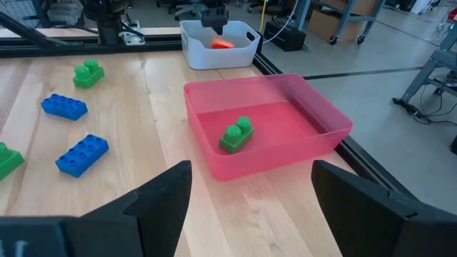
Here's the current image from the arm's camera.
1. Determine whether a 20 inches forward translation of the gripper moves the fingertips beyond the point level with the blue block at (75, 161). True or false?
True.
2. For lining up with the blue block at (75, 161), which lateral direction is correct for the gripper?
Left.
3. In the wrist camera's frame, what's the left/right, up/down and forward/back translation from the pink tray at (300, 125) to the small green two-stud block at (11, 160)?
16.8 inches to the left; 1.9 inches down; 6.0 inches back.
